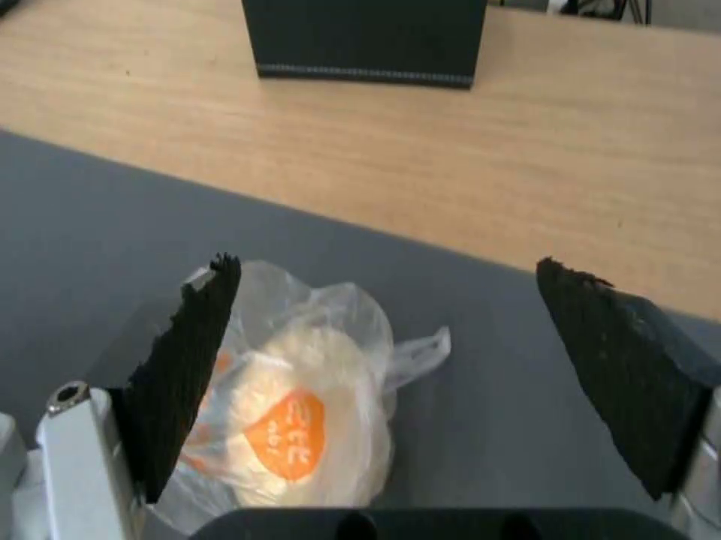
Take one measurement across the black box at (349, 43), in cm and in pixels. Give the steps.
True size: about 19.3 cm
Edge pixels: (251, 43), (479, 43)
Size in the image = 479 - 251 = 228 px
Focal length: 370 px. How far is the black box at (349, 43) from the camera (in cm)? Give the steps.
Distance from the camera = focal length * true size / size in the image = 370 * 19.3 / 228 = 31.3 cm
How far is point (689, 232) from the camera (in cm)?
25.0
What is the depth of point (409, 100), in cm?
31.8
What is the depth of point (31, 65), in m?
0.36
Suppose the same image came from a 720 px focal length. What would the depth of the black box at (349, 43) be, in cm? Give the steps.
Distance from the camera = focal length * true size / size in the image = 720 * 19.3 / 228 = 60.9 cm
